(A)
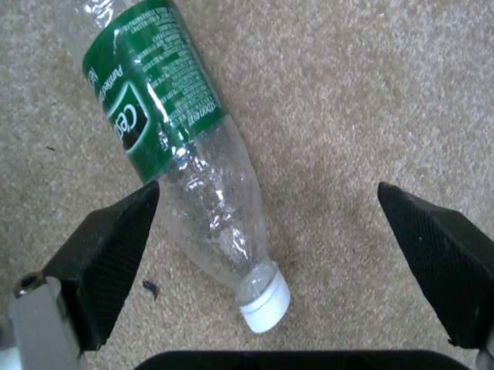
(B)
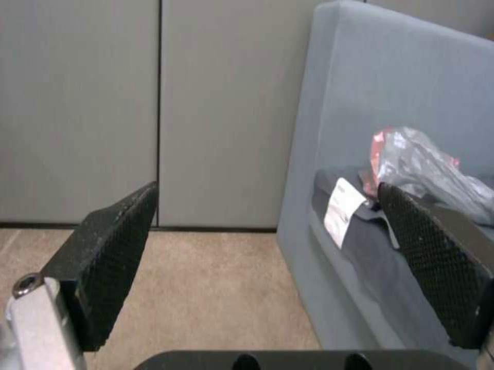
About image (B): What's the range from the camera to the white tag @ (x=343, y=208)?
roughly 46.4 cm
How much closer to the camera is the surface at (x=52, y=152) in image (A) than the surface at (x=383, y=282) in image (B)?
20.9 cm
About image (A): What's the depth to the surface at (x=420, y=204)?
roughly 9.6 cm
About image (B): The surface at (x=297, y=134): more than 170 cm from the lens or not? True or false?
false
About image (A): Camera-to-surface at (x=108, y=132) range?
roughly 16.7 cm
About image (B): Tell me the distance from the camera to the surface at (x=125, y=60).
roughly 62.8 cm
